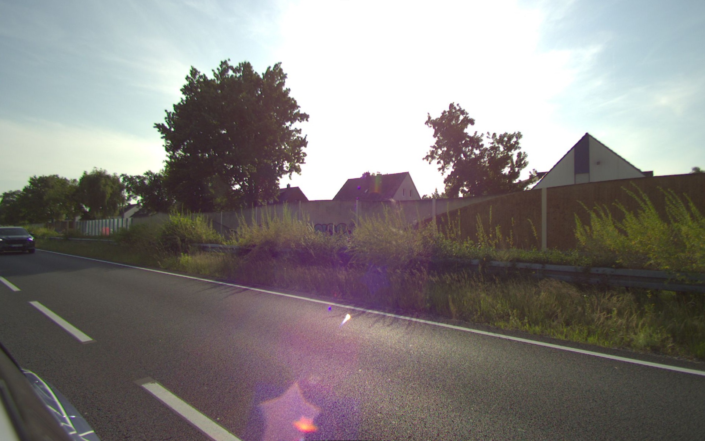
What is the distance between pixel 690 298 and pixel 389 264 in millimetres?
5496

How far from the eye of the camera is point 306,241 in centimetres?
1110

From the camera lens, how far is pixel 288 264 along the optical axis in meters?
11.0

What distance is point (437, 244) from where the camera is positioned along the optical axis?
28.3 feet

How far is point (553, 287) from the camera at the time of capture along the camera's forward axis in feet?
20.7

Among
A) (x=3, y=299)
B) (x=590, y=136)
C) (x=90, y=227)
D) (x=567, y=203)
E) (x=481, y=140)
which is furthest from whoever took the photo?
(x=90, y=227)

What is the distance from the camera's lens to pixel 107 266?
554 inches

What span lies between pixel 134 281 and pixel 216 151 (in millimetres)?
28995

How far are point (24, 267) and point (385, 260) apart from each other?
14388 millimetres

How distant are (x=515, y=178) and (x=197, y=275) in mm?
19397

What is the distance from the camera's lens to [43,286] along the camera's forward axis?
9604 millimetres

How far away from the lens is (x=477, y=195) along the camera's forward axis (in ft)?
79.4

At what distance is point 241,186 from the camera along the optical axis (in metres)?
42.6

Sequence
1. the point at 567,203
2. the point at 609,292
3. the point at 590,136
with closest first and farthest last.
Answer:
the point at 609,292 < the point at 567,203 < the point at 590,136

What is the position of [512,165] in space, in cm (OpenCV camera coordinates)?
(1041, -328, 2300)

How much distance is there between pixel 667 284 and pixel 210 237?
1504 cm

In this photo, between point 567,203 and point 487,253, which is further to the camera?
point 567,203

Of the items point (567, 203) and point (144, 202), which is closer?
point (567, 203)

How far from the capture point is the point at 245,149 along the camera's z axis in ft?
126

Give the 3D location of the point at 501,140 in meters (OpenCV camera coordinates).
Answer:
(9.14, -4.53, 21.66)

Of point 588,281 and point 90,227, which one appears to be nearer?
point 588,281

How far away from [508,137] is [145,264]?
20566 millimetres

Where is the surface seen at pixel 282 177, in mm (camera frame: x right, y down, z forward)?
(-7351, -4654, 41888)
